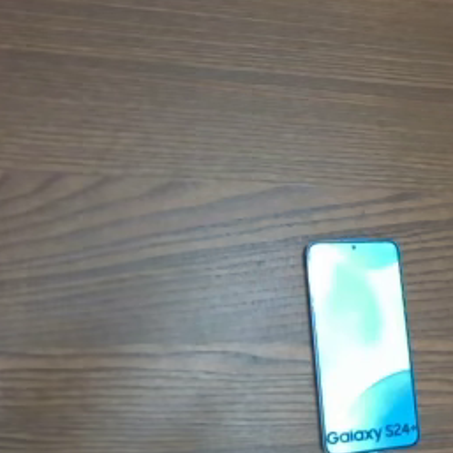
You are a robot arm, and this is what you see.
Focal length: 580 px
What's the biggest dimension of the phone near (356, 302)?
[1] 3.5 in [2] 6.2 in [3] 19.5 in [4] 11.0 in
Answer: 2
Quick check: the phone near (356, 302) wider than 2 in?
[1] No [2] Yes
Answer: 2
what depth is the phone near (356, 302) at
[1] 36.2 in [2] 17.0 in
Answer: 2
